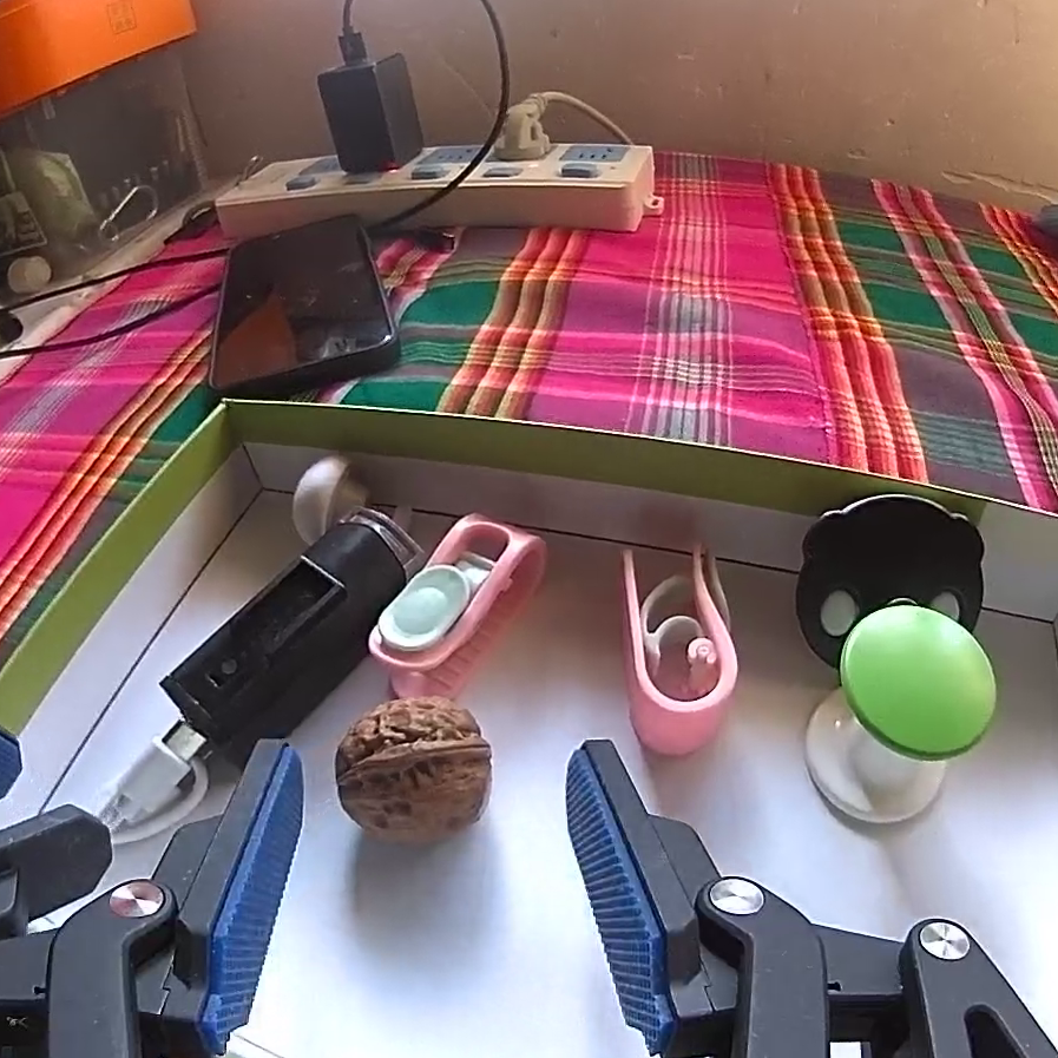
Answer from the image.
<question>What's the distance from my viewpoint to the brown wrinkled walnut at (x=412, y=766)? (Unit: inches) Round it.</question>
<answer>About 5 inches</answer>
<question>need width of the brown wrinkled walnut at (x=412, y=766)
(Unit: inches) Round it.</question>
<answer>About 1 inch</answer>
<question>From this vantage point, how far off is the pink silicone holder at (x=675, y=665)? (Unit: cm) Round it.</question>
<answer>About 14 centimeters</answer>
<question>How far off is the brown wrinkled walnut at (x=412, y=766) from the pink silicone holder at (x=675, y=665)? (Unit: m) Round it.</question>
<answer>About 0.06 meters</answer>
